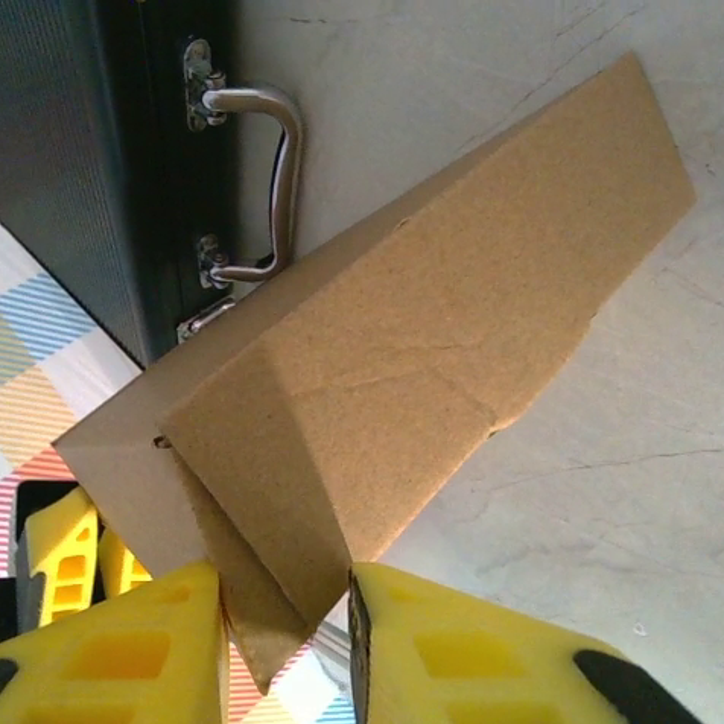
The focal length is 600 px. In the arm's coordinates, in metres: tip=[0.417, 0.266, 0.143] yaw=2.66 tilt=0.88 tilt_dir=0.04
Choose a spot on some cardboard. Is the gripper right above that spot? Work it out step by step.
Cardboard: at (320, 411)
Spot straight below the gripper: (301, 585)
Offset right in the image ~ -0.013 m (measured parallel to the ground, though from here the point appears right of the landing spot)
Offset up in the image ~ 0.017 m
Image right, in the arm's axes = (cos(yaw), sin(yaw)) = (cos(2.66), sin(2.66)) = (-0.886, 0.463)
Image up, in the arm's axes = (-sin(yaw), cos(yaw)) = (-0.463, -0.886)
Move = offset right * image right + offset up * image up = -0.013 * (-0.886, 0.463) + 0.017 * (-0.463, -0.886) = (0.004, -0.021) m
Target = tip + move = (0.417, 0.266) + (0.004, -0.021) = (0.421, 0.245) m
Distance to move = sqrt(0.004**2 + (-0.021)**2) = 0.021 m
Lined up (within 0.02 m)? 0.021 >= 0.02, so no
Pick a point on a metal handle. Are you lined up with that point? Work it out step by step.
Metal handle: at (242, 99)
Spot straight below the gripper: (301, 585)
Offset right in the image ~ -0.144 m
Offset up in the image ~ -0.008 m (measured parallel to the ground, though from here the point appears above the landing spot)
Image right, in the arm's axes = (cos(yaw), sin(yaw)) = (cos(2.66), sin(2.66)) = (-0.886, 0.463)
Image up, in the arm's axes = (-sin(yaw), cos(yaw)) = (-0.463, -0.886)
Move = offset right * image right + offset up * image up = -0.144 * (-0.886, 0.463) + (-0.008) * (-0.463, -0.886) = (0.131, -0.060) m
Target = tip + move = (0.417, 0.266) + (0.131, -0.060) = (0.548, 0.206) m
Distance to move = sqrt(0.131**2 + (-0.060)**2) = 0.144 m
Lined up (within 0.02 m)? 0.144 >= 0.02, so no
